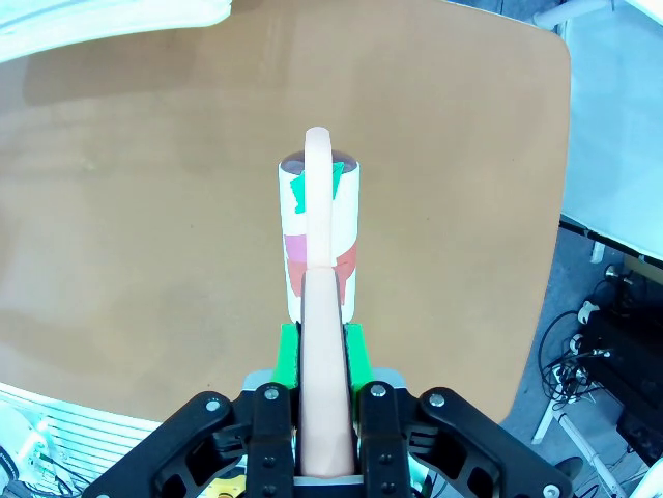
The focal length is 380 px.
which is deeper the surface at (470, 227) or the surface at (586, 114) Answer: surface at (586, 114)
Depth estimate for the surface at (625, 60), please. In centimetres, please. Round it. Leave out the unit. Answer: 71
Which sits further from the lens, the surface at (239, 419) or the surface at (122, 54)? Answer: surface at (122, 54)
